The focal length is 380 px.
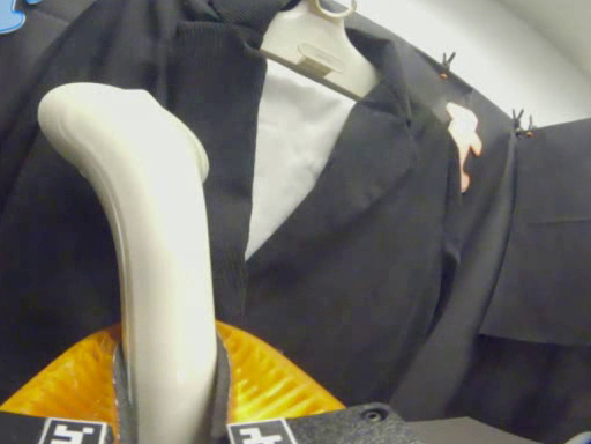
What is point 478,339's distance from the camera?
1019 mm

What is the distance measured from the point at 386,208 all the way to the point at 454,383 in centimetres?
101.2

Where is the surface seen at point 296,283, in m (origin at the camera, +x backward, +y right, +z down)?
(-0.248, 0.002, 0.046)

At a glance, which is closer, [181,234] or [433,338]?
[181,234]

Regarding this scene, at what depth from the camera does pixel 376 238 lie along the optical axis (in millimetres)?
289

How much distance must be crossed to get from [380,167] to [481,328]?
993 mm

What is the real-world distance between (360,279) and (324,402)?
0.622 ft

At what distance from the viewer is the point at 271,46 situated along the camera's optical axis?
11.38 inches

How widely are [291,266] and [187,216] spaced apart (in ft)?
0.45

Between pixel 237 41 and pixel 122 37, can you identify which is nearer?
pixel 122 37

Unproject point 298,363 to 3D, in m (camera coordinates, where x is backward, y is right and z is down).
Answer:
(-0.248, 0.008, 0.112)

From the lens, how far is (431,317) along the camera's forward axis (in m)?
0.32

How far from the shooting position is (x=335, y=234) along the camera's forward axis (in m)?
0.26

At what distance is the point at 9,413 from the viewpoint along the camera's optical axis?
0.06 meters

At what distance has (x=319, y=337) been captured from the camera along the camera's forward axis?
10.13 inches

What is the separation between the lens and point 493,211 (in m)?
1.07

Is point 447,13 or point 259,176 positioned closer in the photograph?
point 259,176

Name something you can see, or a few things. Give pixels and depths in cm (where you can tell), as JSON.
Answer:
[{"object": "steamer", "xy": [150, 238], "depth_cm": 10.9}, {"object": "dark jacket", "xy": [352, 249], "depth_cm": 27.4}, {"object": "pale hanger", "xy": [312, 41]}]
